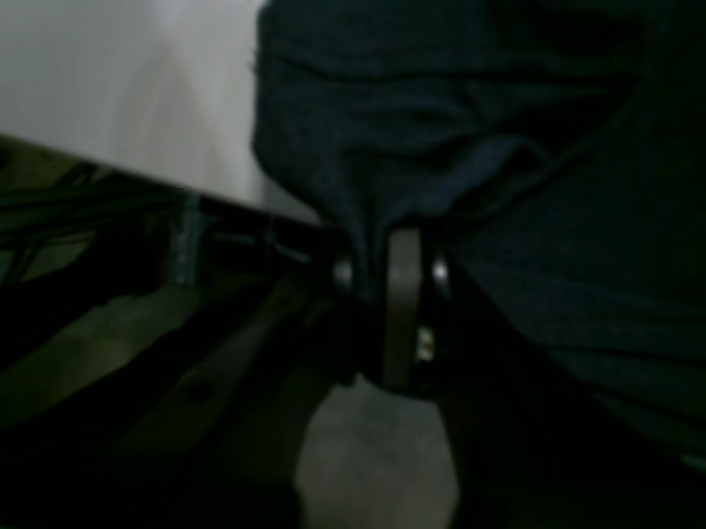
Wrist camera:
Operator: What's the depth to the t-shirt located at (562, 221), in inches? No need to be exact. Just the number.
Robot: 5
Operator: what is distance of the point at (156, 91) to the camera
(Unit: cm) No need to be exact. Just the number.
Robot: 13
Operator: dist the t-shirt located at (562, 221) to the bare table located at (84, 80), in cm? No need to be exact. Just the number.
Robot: 16
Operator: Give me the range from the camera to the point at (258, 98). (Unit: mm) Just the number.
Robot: 121
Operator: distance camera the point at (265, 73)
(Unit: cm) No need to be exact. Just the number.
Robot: 12
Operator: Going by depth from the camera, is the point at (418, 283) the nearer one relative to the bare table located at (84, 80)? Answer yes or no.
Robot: yes
